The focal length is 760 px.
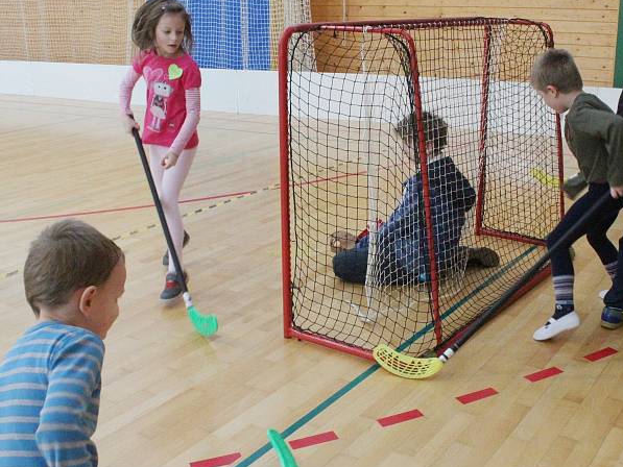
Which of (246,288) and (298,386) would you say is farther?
(246,288)

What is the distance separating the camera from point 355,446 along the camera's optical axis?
2294mm

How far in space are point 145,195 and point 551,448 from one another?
12.5 feet

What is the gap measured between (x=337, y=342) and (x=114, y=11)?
888 cm

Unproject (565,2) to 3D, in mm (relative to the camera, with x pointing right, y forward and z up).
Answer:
(2437, 7421, 2220)

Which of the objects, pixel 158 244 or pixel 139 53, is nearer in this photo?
pixel 139 53

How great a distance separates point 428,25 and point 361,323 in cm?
124

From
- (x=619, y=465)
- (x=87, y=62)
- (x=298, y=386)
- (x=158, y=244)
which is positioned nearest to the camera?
(x=619, y=465)

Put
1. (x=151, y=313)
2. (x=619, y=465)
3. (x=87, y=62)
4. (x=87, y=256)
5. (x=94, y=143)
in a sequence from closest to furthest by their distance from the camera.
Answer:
(x=87, y=256) < (x=619, y=465) < (x=151, y=313) < (x=94, y=143) < (x=87, y=62)

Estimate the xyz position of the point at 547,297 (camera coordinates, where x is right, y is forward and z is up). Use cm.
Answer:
(106, 344, -29)

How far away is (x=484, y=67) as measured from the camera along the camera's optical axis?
3.73 m

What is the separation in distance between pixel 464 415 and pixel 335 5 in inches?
284

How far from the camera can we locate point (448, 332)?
10.0 ft

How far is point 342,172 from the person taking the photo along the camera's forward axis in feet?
19.3

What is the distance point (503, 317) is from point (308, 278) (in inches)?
37.9

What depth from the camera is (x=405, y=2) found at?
27.7 ft

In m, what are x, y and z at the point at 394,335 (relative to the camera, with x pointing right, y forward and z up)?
(0.34, 3.10, -0.41)

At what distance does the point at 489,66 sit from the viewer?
377 centimetres

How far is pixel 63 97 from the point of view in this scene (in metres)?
10.8

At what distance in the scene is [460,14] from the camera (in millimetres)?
8170

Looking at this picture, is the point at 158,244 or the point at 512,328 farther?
the point at 158,244

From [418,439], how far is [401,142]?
47.1 inches

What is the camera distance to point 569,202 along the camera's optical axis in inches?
196
